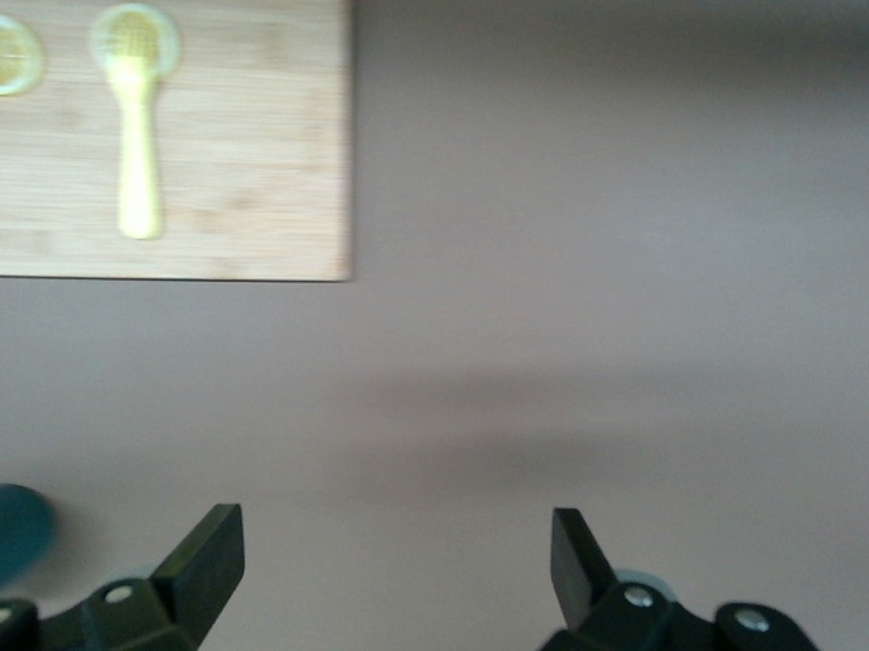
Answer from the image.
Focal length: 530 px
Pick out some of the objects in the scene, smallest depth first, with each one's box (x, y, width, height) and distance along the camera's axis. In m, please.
- yellow plastic fork: [106, 14, 57, 226]; 0.409 m
- wooden cutting board: [0, 0, 352, 281]; 0.430 m

